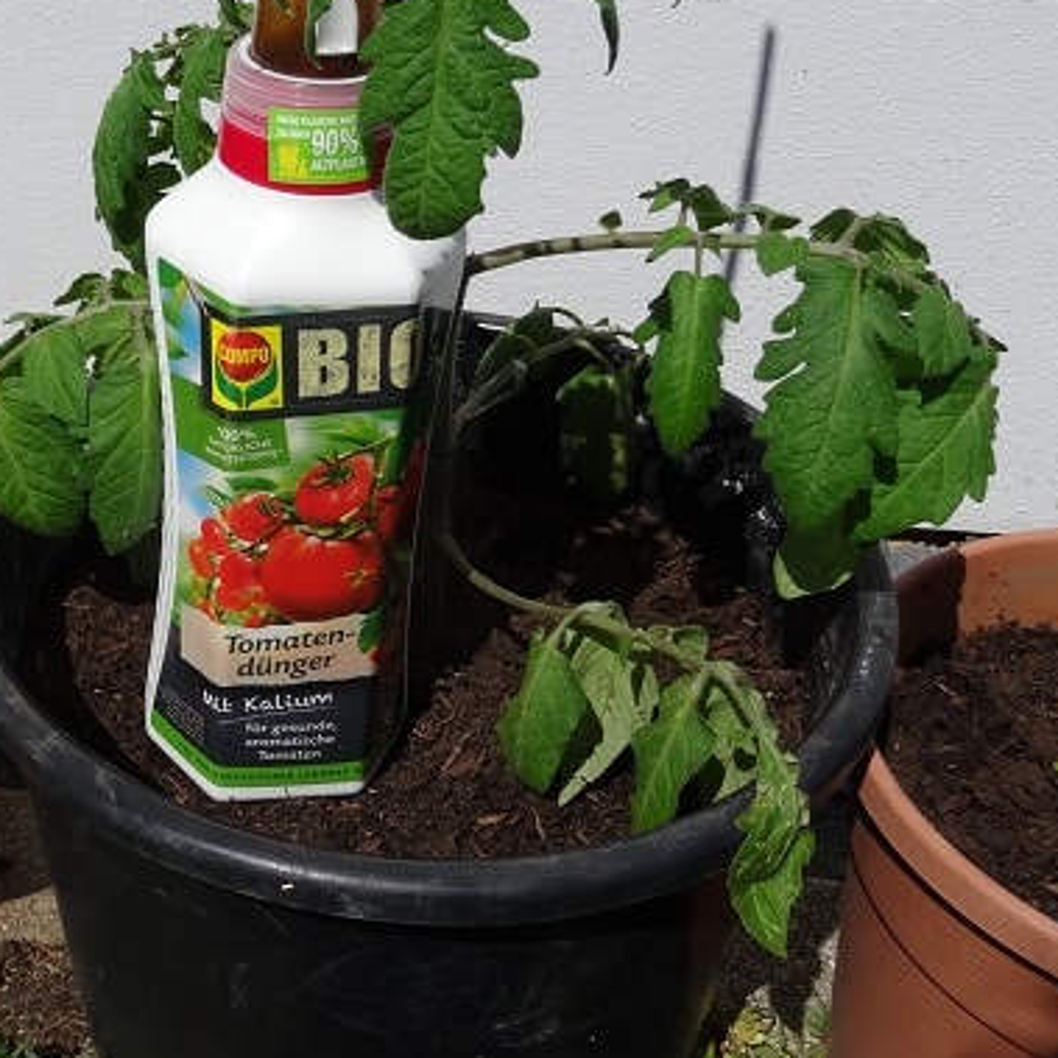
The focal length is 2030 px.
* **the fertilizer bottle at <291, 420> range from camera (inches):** 24.6
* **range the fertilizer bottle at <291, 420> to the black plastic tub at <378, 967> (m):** 0.179
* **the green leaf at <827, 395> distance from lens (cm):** 60.4
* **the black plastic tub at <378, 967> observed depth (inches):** 25.6
